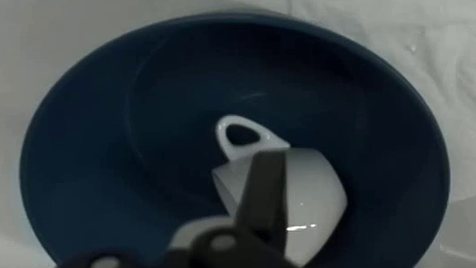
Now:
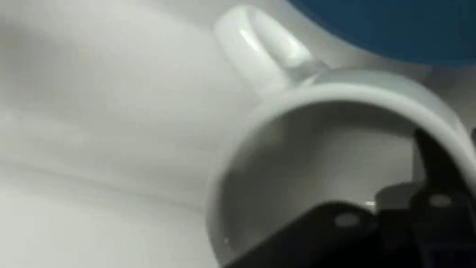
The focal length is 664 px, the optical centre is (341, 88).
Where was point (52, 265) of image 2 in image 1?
out of view
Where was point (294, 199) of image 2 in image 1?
out of view
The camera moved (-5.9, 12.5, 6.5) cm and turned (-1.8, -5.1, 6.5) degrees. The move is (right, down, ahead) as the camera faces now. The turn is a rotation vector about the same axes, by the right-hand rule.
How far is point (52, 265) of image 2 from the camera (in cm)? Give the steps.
Same point in image 1: out of view, so can't triangulate
Estimated depth ≈ 41.1 cm
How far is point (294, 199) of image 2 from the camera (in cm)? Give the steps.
Same point in image 1: out of view, so can't triangulate
Estimated depth ≈ 18.3 cm
